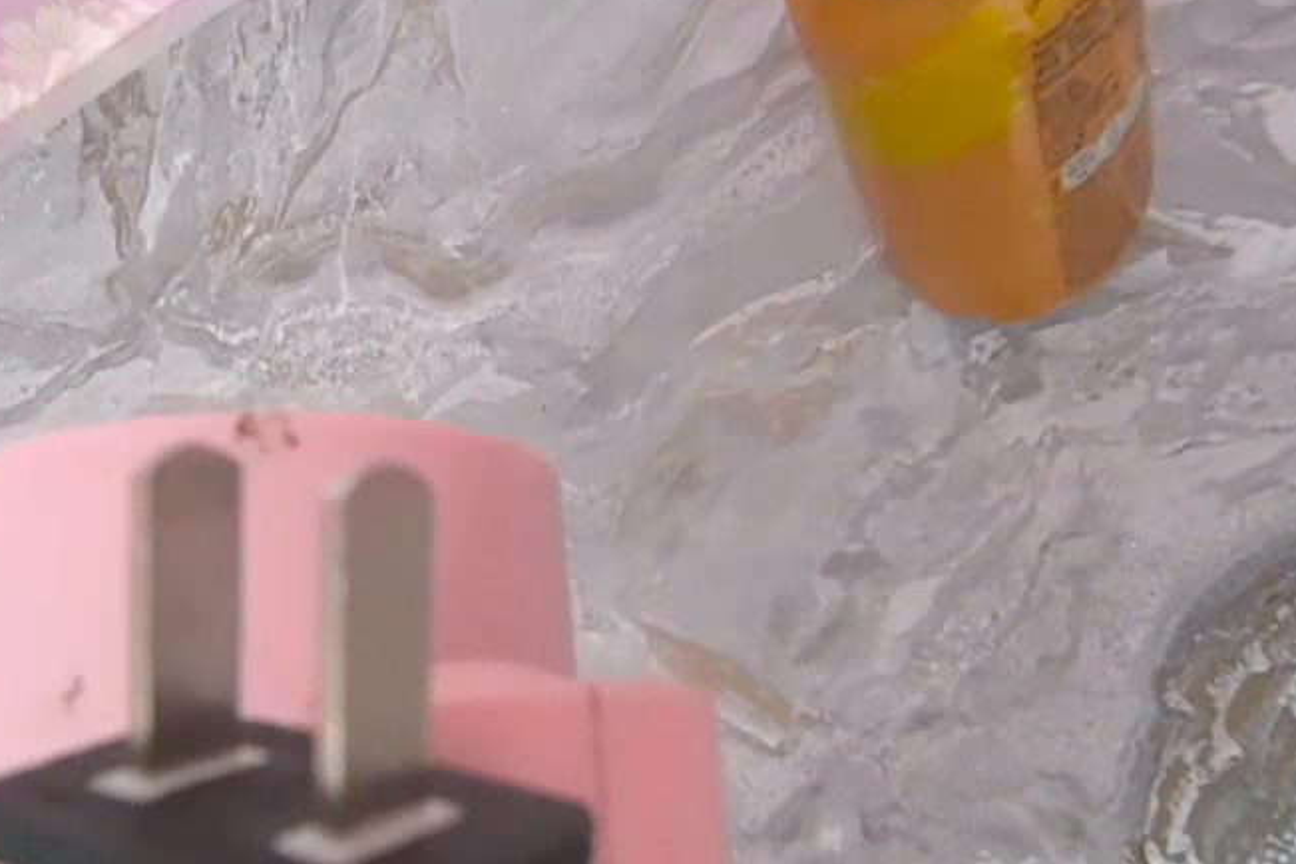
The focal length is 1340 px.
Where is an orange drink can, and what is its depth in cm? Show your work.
Position in the image: (982, 42)
Opposite edges: (794, 31), (1144, 18)
Size in the image = √((1144 - 794)² + (31 - 18)²) = 350 px
Actual size ≈ 6.5 cm
Distance from the camera = focal length × actual size / size in the image = 1340 × 6.5 / 350 = 24.9 cm
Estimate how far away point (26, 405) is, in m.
0.48
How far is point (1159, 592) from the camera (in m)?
0.30
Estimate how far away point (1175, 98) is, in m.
0.33
